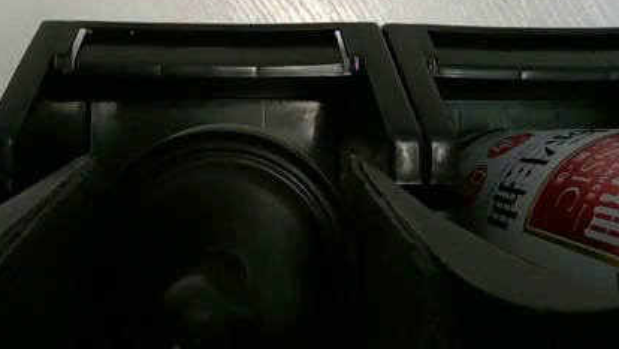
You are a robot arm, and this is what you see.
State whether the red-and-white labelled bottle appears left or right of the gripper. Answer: right
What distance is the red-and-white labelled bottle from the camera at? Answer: 0.12 metres
